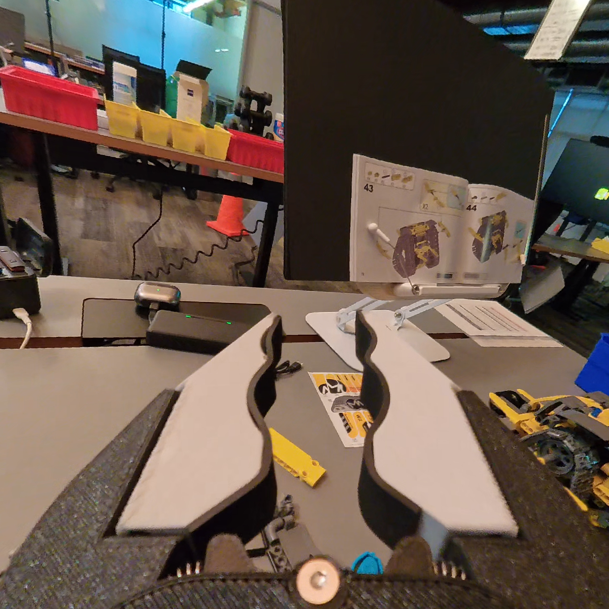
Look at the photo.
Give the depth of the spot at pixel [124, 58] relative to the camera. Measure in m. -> About 3.899 meters.
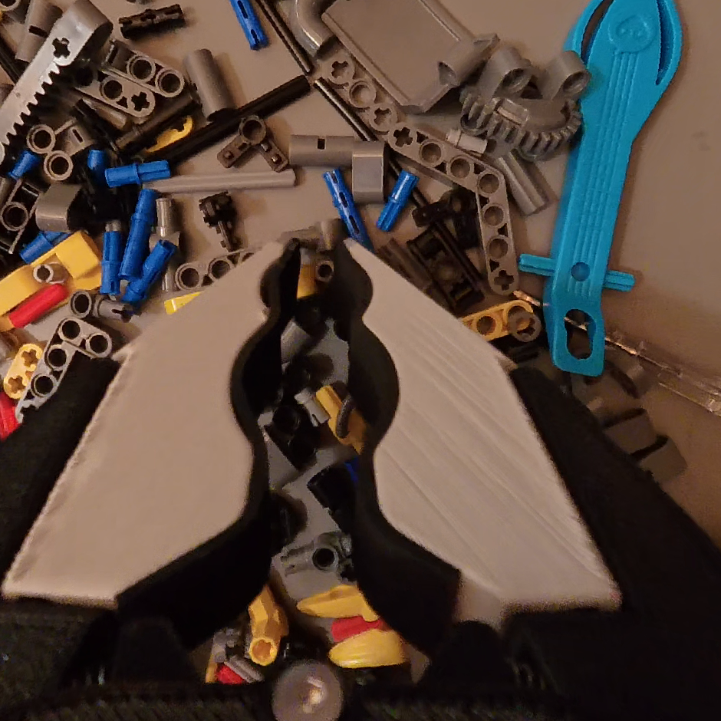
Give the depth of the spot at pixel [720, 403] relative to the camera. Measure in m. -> About 0.161 meters.
